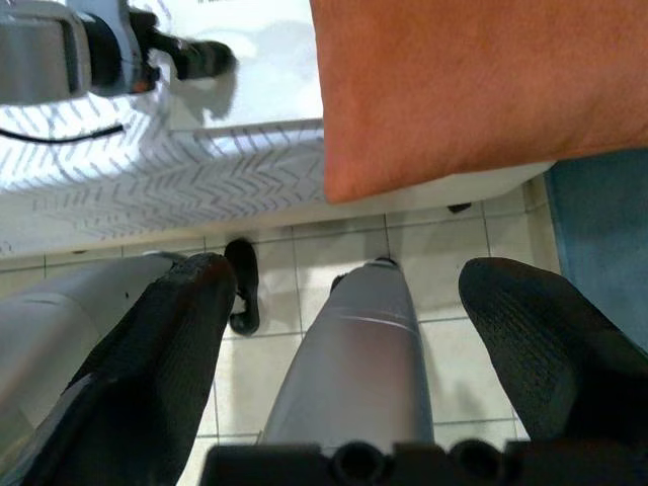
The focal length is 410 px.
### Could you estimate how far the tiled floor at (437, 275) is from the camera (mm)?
745

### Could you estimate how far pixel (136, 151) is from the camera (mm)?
383

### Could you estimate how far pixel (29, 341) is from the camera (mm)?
251

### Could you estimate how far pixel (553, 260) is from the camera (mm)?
682

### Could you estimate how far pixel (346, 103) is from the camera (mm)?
270

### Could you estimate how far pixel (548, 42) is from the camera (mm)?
229

